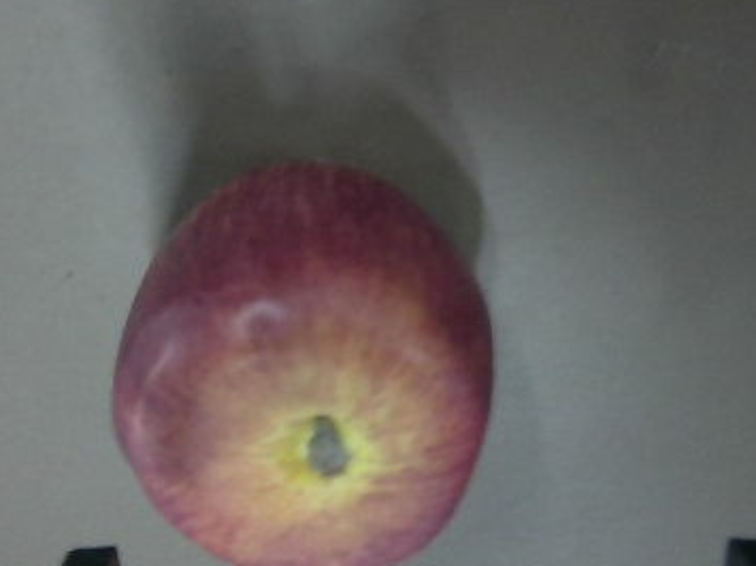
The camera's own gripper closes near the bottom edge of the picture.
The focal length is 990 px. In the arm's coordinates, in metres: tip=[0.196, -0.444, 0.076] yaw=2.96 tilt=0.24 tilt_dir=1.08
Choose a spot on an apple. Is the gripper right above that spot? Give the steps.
Apple: at (303, 381)
Spot straight below the gripper: (416, 498)
Offset right in the image ≈ -0.020 m
Offset up in the image ≈ 0.024 m
Image right, in the arm's axes = (cos(yaw), sin(yaw)) = (cos(2.96), sin(2.96)) = (-0.984, 0.181)
Image up, in the arm's axes = (-sin(yaw), cos(yaw)) = (-0.181, -0.984)
Move = offset right × image right + offset up × image up = -0.020 × (-0.984, 0.181) + 0.024 × (-0.181, -0.984) = (0.015, -0.027) m
New position = tip + move = (0.196, -0.444) + (0.015, -0.027) = (0.211, -0.471) m
Length of the move = √(0.015² + (-0.027)²) = 0.031 m
Lined up (within 0.02 m)? 0.031 ≥ 0.02, so no
